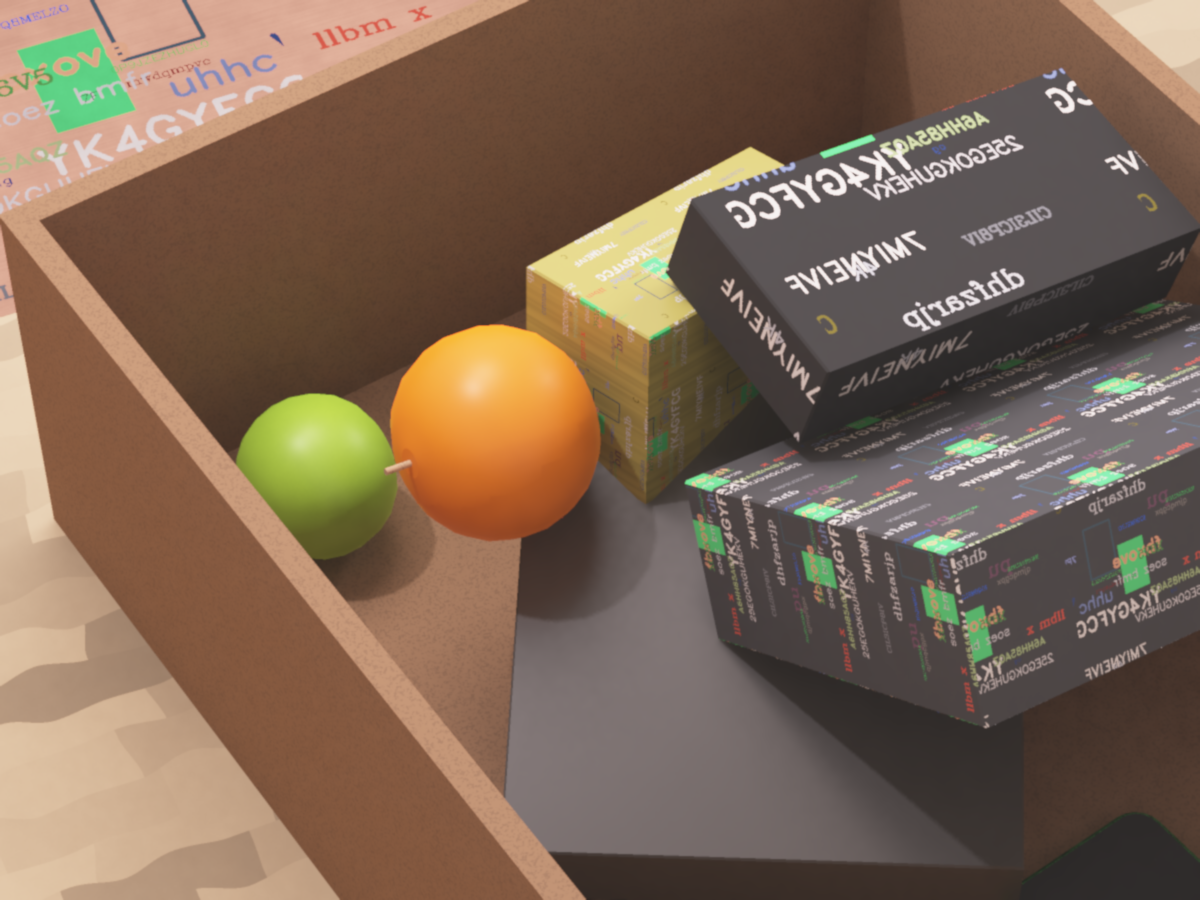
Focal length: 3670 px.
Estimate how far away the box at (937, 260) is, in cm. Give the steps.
Actual size ≈ 9.5 cm
Edge pixels: (885, 130), (981, 370)
Size in the image = sqrt((981 - 885)^2 + (370 - 130)^2) = 258 px
Distance from the camera = focal length * actual size / size in the image = 3670 * 9.5 / 258 = 135.1 cm
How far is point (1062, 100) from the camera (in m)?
1.37
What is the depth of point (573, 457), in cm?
129.9
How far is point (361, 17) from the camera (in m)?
2.77
